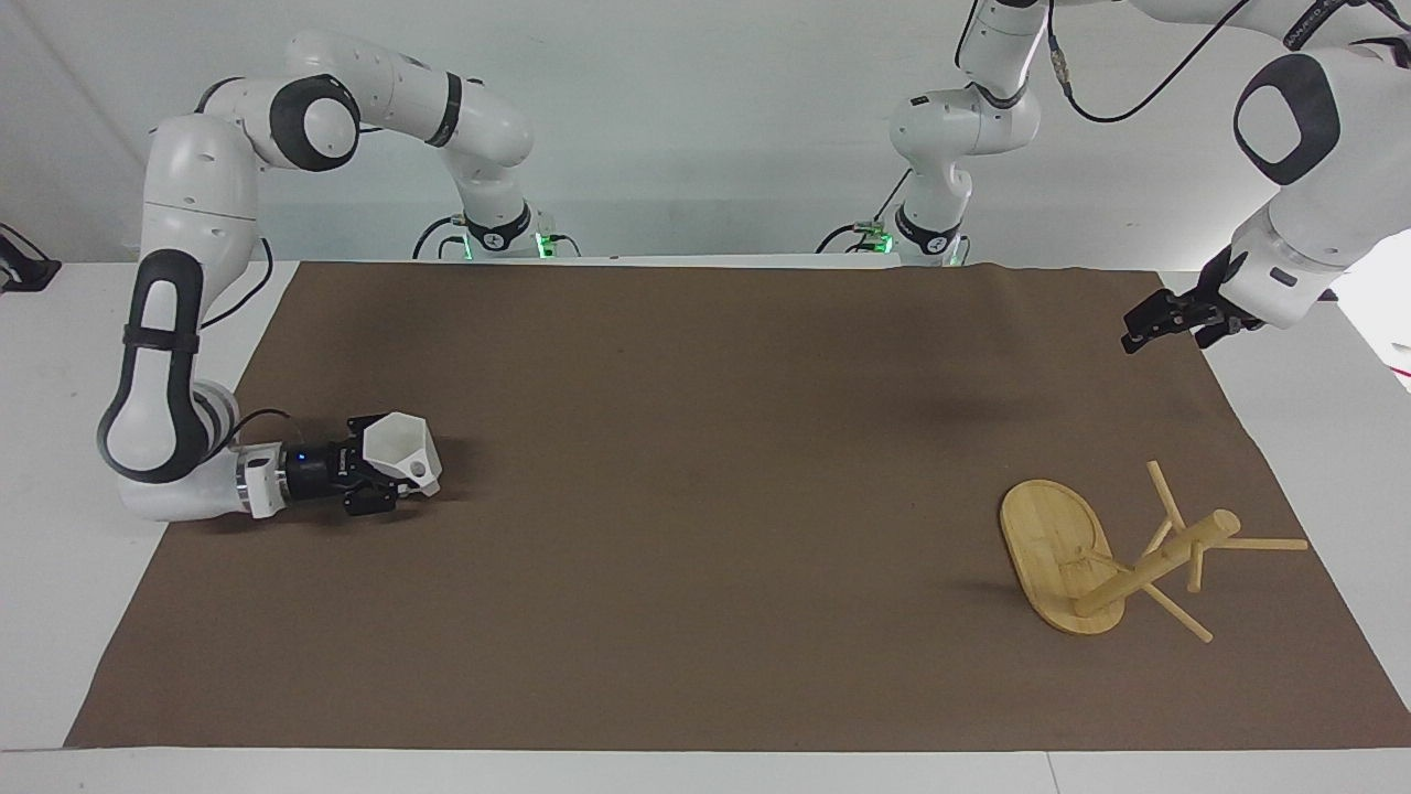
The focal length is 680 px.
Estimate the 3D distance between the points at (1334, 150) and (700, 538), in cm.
75.2
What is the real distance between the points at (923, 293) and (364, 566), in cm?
98.3
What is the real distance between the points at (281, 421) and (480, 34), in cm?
97.2
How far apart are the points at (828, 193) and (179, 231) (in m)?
1.51
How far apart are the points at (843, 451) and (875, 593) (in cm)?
21.8
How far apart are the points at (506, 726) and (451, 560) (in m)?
0.23
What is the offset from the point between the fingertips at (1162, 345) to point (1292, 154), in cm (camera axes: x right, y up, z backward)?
-4.7, 14.1, 23.1
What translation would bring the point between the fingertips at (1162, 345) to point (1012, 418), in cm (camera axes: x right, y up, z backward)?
-5.6, -9.3, -26.5
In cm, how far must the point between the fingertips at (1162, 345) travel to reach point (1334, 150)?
29.0
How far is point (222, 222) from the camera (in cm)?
78.0
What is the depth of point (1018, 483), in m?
0.98
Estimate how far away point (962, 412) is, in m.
1.06
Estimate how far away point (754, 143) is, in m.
1.75
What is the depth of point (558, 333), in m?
1.14
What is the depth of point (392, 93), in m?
0.94
